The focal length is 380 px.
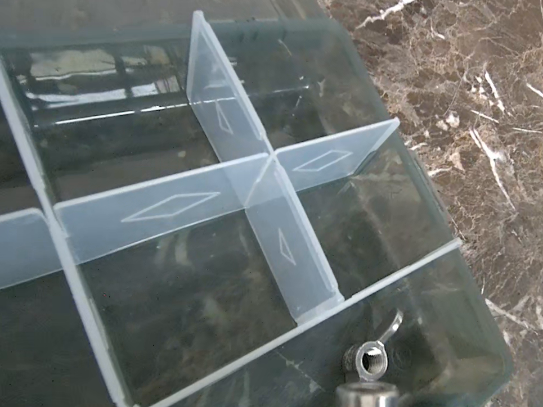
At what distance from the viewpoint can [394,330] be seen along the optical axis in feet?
0.633

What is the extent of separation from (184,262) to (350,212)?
93mm

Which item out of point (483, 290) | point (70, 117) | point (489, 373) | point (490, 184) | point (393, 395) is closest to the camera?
point (393, 395)

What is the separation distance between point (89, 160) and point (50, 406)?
96mm

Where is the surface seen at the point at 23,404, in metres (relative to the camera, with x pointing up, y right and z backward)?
(-0.068, -0.085, -0.158)

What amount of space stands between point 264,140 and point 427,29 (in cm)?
23.9

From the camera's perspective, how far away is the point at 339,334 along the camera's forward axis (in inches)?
7.57

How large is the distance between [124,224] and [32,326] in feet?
0.164

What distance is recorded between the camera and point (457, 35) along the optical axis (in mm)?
326

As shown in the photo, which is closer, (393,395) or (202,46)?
(393,395)

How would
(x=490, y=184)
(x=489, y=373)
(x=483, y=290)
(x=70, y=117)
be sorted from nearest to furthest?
(x=489, y=373)
(x=70, y=117)
(x=483, y=290)
(x=490, y=184)

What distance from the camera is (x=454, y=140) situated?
10.73 inches

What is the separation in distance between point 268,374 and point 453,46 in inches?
11.69

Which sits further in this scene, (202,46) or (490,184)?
(490,184)

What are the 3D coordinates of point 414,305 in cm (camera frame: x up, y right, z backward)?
(-5.6, 8.3, -20.7)

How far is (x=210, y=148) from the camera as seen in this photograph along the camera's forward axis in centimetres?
21.6

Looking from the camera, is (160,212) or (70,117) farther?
(70,117)

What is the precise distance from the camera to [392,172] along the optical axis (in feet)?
0.655

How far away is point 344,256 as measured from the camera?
210 mm

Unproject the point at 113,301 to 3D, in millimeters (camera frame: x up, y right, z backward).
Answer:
(-39, -62, -178)

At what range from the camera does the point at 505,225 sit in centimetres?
25.3

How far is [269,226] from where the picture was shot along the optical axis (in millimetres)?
181

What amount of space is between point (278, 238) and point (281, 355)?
0.176 ft
